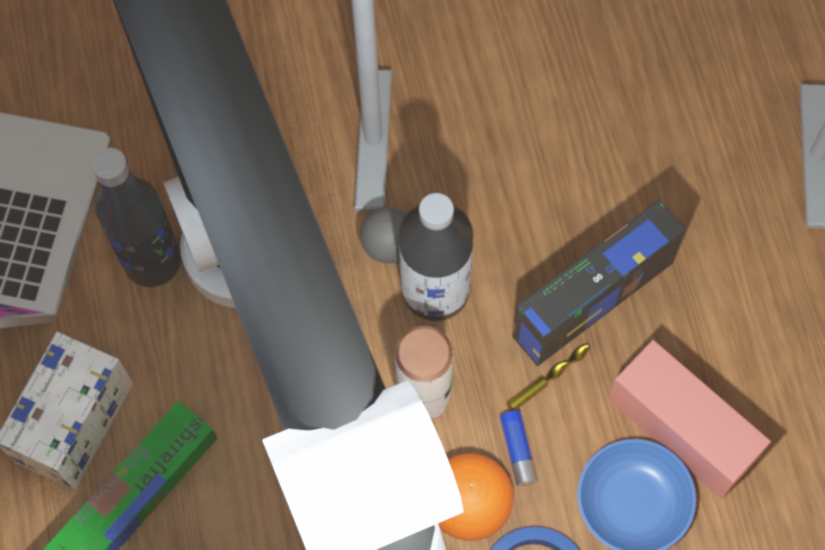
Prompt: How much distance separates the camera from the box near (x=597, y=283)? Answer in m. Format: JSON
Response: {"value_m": 1.50}

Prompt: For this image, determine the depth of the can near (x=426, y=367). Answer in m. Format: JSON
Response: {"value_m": 1.43}

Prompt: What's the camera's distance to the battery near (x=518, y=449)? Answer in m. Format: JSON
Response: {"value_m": 1.51}

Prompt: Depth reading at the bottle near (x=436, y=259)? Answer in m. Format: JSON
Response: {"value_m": 1.44}

